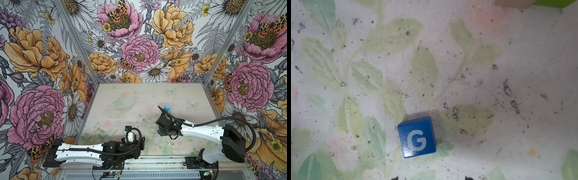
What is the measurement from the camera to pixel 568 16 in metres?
0.14

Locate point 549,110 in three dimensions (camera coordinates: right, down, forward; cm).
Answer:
(10.5, 1.8, 14.0)

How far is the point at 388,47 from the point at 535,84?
140mm

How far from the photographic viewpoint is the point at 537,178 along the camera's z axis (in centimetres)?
14.2

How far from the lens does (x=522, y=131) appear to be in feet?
0.47

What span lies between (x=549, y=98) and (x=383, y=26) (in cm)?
16.6

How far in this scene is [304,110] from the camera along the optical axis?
154 mm

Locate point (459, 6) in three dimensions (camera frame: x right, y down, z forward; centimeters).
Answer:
(2.3, -6.9, 14.2)

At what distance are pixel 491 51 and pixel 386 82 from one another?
0.10 m

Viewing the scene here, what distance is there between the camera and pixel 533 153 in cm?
14.2

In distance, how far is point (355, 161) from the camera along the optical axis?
0.15 meters

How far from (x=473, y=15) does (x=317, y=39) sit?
152mm

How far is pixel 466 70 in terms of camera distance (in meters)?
0.14

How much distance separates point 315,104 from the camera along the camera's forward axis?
153 millimetres

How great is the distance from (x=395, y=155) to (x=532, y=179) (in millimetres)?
135

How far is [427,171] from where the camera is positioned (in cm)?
14.8

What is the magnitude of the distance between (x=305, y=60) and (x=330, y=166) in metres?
0.10

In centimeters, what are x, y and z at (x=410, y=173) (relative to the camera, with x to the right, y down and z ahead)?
(-2.4, 7.9, 14.9)
